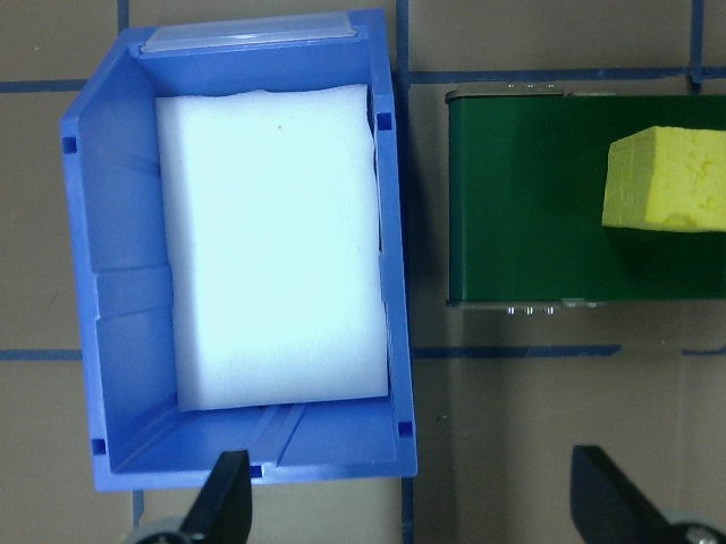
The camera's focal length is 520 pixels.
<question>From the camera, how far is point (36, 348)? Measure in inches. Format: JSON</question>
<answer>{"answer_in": 15.6}</answer>
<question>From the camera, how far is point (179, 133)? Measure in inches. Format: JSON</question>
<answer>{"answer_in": 14.3}</answer>
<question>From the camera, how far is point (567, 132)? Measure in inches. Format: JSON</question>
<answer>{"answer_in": 12.5}</answer>
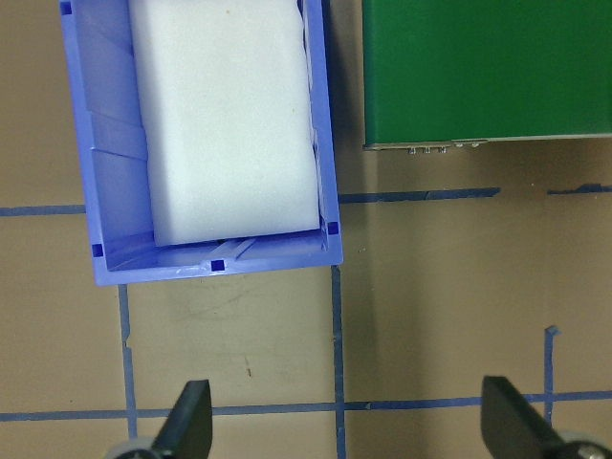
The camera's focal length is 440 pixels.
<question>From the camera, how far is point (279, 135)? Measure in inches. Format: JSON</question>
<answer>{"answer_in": 15.0}</answer>
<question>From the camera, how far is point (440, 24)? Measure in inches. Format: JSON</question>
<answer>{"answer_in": 12.7}</answer>
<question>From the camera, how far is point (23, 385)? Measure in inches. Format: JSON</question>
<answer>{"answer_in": 17.2}</answer>
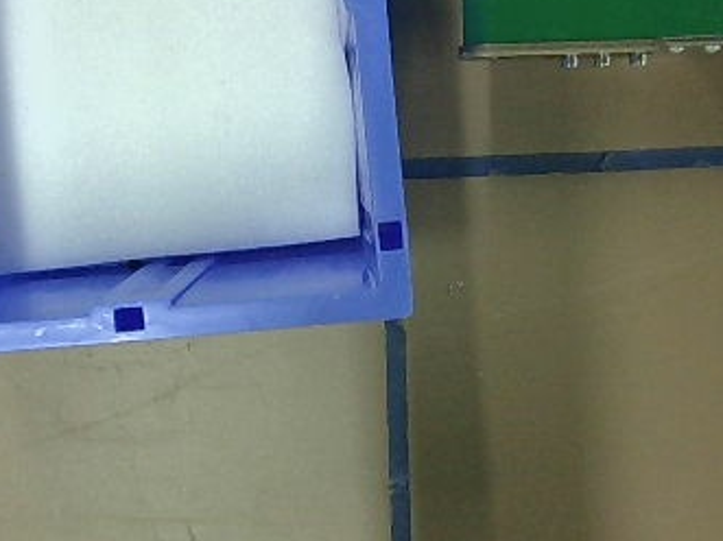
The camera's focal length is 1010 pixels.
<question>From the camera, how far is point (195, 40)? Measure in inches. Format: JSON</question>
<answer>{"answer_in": 14.9}</answer>
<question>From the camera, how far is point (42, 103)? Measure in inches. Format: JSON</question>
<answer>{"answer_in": 15.0}</answer>
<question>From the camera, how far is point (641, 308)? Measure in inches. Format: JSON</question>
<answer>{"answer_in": 16.6}</answer>
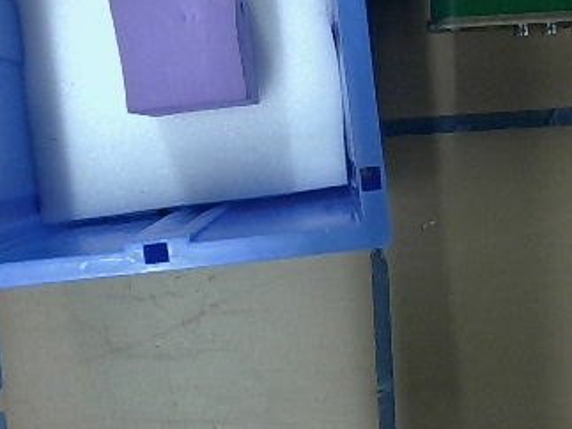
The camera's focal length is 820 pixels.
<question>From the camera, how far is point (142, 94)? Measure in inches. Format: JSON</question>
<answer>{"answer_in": 13.6}</answer>
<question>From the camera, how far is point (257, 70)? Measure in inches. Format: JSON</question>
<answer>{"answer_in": 14.8}</answer>
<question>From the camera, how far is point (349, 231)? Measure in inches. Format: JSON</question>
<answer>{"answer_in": 11.4}</answer>
